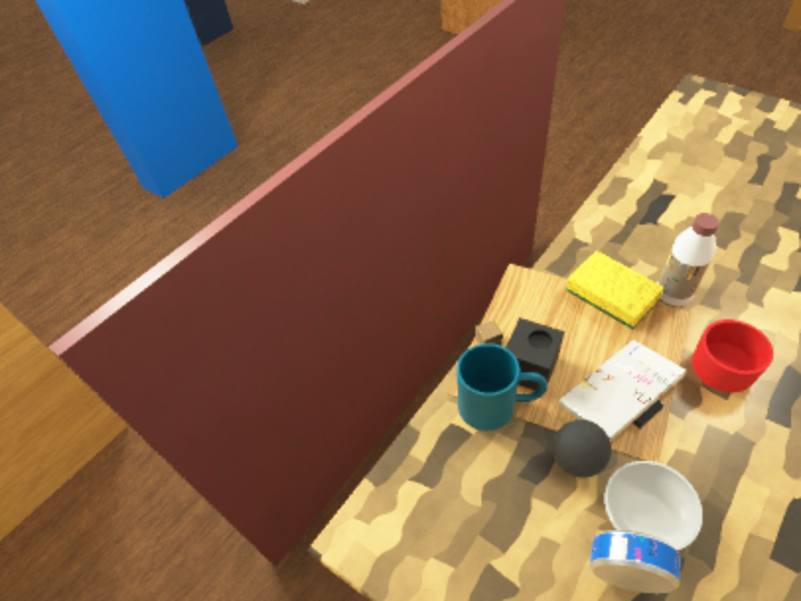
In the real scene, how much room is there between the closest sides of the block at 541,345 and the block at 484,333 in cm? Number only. 1.7
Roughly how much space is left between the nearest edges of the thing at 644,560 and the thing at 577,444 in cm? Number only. 6.9
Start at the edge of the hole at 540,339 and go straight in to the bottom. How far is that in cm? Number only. 1.0
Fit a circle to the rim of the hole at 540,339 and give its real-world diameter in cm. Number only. 3.1
